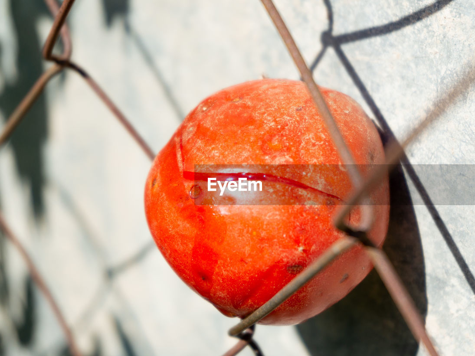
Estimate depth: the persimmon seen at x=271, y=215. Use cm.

The camera is separated from the persimmon seen at x=271, y=215 by 14.6 centimetres.

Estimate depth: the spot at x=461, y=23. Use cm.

The camera is separated from the spot at x=461, y=23 by 15.1 centimetres.

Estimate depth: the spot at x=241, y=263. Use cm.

The camera is separated from the spot at x=241, y=263 by 14.9 centimetres.

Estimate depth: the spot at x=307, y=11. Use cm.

The camera is separated from the spot at x=307, y=11 by 20.4 centimetres.

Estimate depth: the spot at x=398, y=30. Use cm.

The camera is separated from the spot at x=398, y=30 by 17.1 centimetres.

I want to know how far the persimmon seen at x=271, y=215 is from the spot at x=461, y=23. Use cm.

The distance separating the persimmon seen at x=271, y=215 and the spot at x=461, y=23 is roughly 6.6 centimetres.

